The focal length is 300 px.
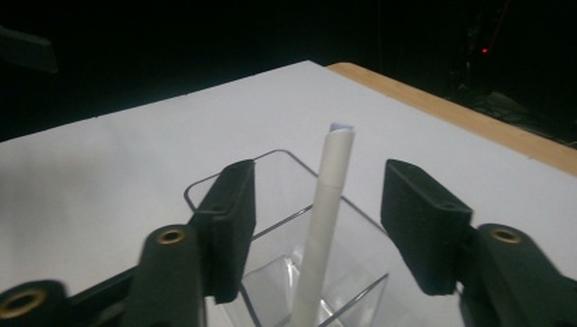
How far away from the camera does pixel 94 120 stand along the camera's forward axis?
40.9 cm

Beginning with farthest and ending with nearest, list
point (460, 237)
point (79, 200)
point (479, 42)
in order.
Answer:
1. point (479, 42)
2. point (79, 200)
3. point (460, 237)

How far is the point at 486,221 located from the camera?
0.264 m

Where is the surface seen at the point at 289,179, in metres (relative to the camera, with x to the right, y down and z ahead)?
(0.001, 0.009, 0.172)

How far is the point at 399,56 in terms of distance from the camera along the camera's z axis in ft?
4.800

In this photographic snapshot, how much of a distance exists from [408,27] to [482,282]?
5.146 ft

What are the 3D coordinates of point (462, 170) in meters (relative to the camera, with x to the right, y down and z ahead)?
(0.189, 0.008, 0.319)

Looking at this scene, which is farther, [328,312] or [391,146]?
[391,146]

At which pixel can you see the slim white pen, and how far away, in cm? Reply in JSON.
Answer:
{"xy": [325, 225], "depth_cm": 13.3}

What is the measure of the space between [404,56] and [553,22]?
2.258 ft

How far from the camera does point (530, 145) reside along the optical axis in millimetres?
380

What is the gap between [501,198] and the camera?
287mm

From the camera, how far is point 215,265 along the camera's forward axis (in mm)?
70

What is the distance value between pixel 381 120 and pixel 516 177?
0.541ft

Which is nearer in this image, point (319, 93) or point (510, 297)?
point (510, 297)

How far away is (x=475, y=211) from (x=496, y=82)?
6.046 ft

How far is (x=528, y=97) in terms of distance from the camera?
1.542 metres

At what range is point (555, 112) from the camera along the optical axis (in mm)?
1435
